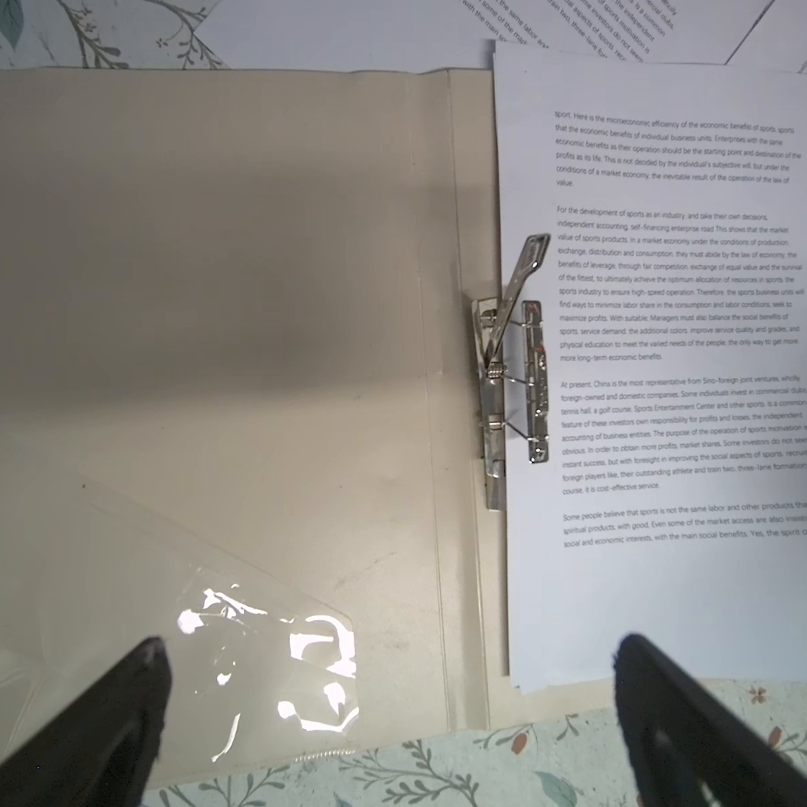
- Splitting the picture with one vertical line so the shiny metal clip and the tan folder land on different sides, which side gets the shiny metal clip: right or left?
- right
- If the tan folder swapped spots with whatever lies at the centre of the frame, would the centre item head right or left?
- left
